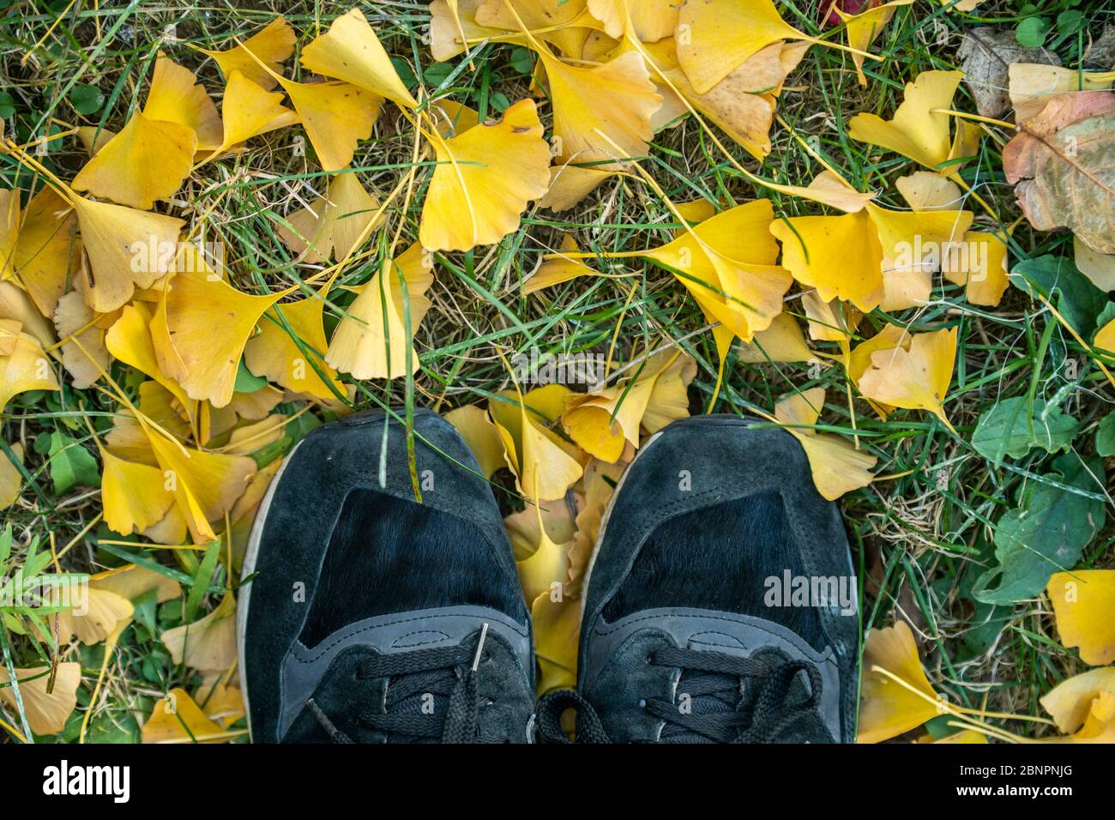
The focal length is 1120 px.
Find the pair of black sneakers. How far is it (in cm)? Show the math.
Location: (461, 616)
Edge pixels: (242, 593), (853, 603)
Span in the image = √((853 - 242)² + (603 - 593)²) = 611 px
Real span ≈ 24.4 cm
Depth = focal length · real span / span in the image = 1120 · 24.4 / 611 = 44.7 cm
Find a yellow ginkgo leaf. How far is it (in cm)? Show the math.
Location: (727, 267)
Edge pixels: (562, 253), (785, 292)
Span in the image = √((785 - 562)² + (292 - 253)²) = 226 px
Real span ≈ 8.3 cm
Depth = focal length · real span / span in the image = 1120 · 8.3 / 226 = 41.1 cm
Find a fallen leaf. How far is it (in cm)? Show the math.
Location: (485, 181)
Edge pixels: (430, 250), (538, 115)
Span in the image = √((538 - 430)² + (250 - 115)²) = 173 px
Real span ≈ 6.2 cm
Depth = focal length · real span / span in the image = 1120 · 6.2 / 173 = 40.1 cm
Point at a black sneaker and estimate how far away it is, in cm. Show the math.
Location: (382, 596)
Edge pixels: (353, 418), (407, 741)
Span in the image = √((407 - 353)² + (741 - 418)²) = 327 px
Real span ≈ 13.1 cm
Depth = focal length · real span / span in the image = 1120 · 13.1 / 327 = 44.9 cm
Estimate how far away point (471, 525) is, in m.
0.445
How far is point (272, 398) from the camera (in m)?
0.443
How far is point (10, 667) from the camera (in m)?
0.431
